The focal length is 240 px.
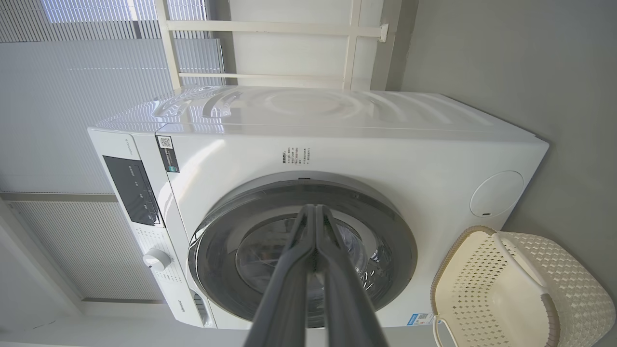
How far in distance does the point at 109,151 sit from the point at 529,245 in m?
0.677

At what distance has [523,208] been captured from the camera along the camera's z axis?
445 millimetres

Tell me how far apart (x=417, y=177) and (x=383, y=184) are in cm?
5.8

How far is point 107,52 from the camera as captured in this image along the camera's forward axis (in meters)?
0.949

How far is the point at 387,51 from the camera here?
92.6 centimetres

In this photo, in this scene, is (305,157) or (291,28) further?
(291,28)

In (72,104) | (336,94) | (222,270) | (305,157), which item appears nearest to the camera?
(305,157)

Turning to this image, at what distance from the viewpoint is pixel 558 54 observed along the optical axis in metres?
0.384

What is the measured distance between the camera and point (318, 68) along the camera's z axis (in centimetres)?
102.5

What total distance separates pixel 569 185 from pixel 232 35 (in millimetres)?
1122

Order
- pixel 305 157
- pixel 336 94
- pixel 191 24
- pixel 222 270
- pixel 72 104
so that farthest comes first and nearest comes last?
pixel 72 104, pixel 191 24, pixel 336 94, pixel 222 270, pixel 305 157

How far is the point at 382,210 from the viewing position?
0.378m

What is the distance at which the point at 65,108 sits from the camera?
3.450ft

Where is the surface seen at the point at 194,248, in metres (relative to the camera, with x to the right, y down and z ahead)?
(-0.209, 0.134, 0.417)

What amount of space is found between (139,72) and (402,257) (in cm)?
122.7

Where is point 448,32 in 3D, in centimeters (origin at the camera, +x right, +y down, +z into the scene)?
(41.1, -42.6, 69.2)

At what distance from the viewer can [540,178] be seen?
0.418 metres

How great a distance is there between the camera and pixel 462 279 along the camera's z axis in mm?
515

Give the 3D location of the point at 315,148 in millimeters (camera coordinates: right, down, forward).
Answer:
(8, -39, 375)

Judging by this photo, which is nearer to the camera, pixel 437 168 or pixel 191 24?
pixel 437 168

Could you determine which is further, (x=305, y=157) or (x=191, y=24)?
(x=191, y=24)

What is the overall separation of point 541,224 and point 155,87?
4.439 ft

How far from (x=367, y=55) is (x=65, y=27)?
1262 mm
